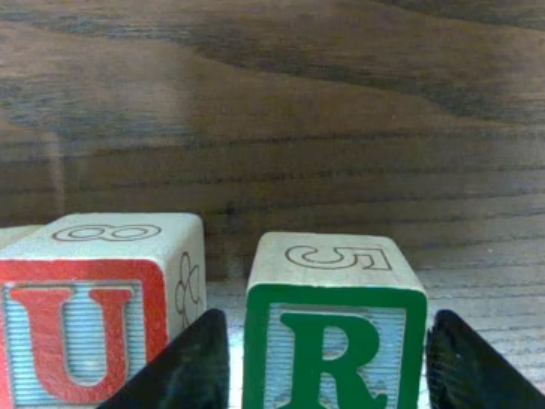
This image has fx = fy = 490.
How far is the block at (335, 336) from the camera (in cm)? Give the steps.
True size ≈ 2.9 cm
Edge pixels: (244, 333), (422, 339)
Size in the image = sqrt((422 - 244)^2 + (339 - 333)^2) = 178 px
Distance = focal length * true size / size in the image = 490 * 2.9 / 178 = 8.0 cm
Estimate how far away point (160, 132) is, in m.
0.104
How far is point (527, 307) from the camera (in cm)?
11.4
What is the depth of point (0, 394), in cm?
7.9
